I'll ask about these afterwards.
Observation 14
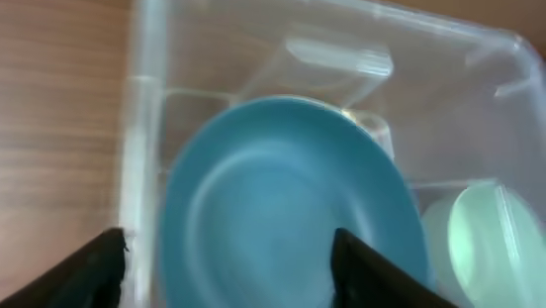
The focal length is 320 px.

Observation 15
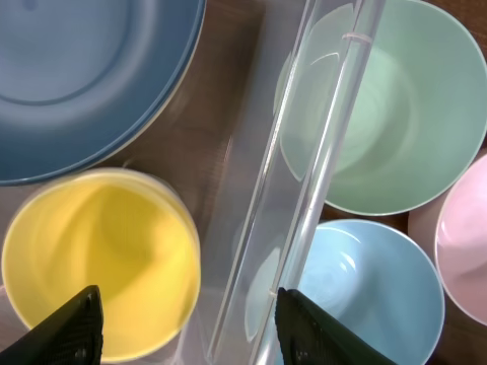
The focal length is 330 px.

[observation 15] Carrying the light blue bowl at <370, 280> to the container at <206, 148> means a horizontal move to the left in the frame.
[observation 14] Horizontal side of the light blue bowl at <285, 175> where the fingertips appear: left
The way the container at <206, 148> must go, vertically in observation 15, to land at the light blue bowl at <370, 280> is down.
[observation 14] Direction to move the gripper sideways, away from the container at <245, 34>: left.
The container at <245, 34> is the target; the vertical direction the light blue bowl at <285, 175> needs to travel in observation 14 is up.
